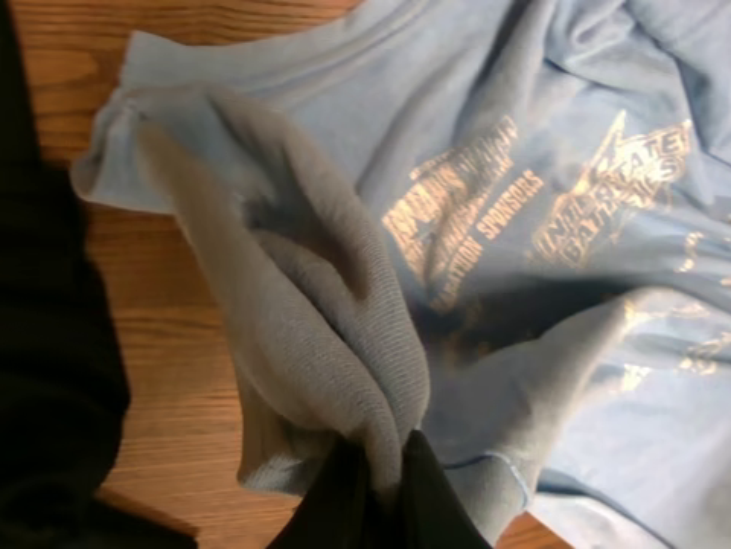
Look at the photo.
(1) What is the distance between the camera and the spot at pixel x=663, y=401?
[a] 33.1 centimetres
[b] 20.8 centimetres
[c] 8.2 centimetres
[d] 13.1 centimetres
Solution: a
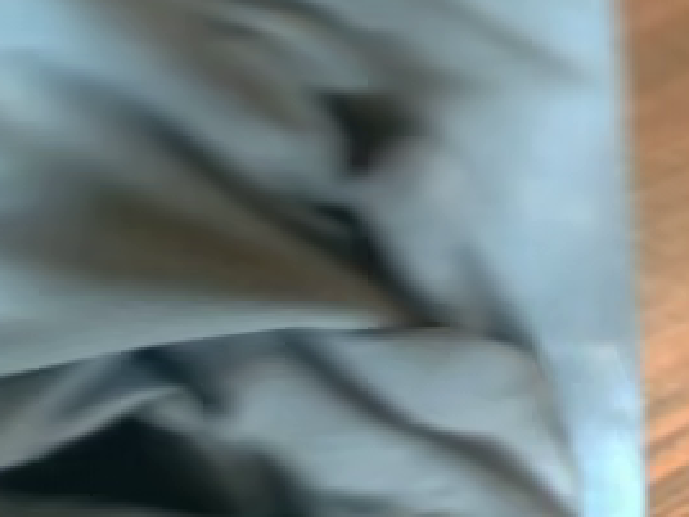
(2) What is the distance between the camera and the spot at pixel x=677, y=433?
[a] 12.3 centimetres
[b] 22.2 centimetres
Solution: b
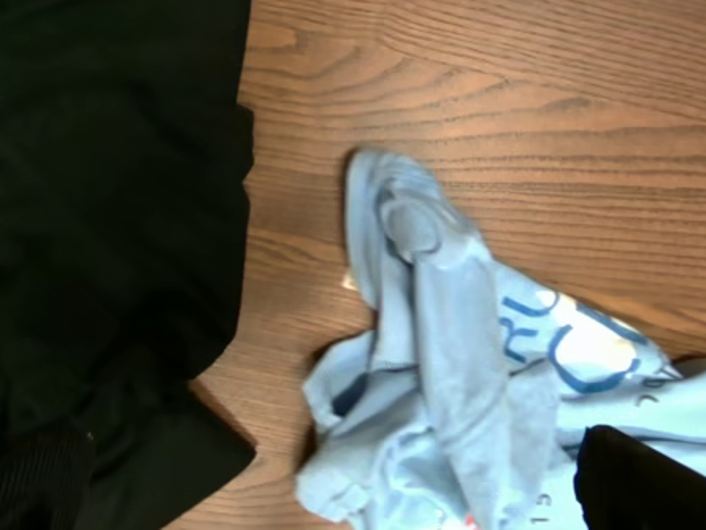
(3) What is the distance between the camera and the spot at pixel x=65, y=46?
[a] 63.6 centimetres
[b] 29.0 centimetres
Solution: b
